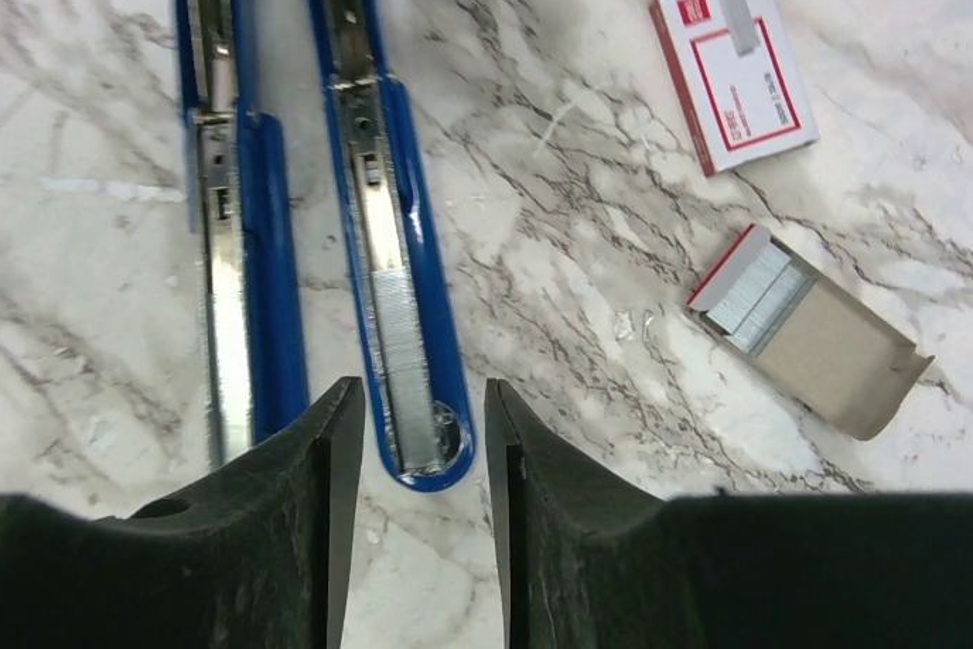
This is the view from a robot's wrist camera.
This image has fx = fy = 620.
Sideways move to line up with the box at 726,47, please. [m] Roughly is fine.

0.10 m to the right

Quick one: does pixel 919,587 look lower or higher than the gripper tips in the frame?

lower

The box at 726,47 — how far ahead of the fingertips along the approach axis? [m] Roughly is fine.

about 0.13 m

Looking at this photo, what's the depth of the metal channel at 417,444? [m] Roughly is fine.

about 0.20 m

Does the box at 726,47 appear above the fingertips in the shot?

yes

